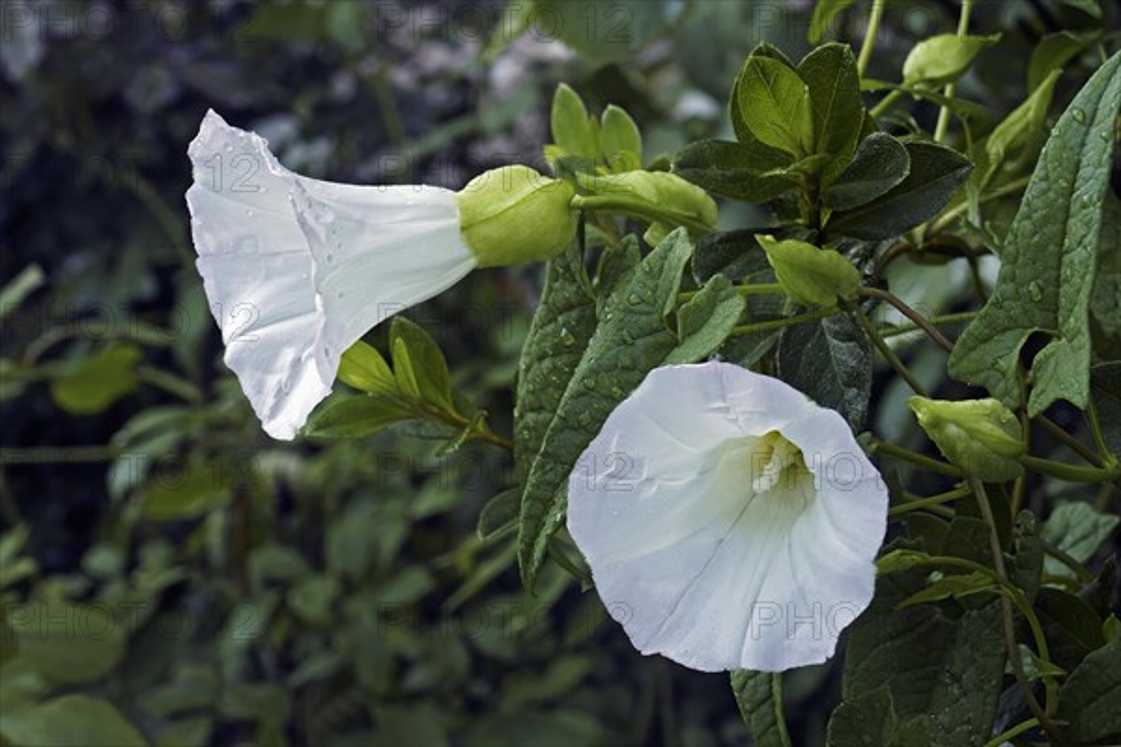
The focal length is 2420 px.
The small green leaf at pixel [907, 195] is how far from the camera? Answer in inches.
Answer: approximately 17.2 in
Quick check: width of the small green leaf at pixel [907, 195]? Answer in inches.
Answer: approximately 0.6 in
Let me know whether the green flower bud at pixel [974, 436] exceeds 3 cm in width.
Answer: no
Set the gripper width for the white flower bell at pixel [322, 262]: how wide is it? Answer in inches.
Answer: approximately 1.9 in
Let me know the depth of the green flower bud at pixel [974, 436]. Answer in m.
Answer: approximately 0.410 m
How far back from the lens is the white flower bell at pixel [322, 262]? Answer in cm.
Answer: approximately 42.0 cm
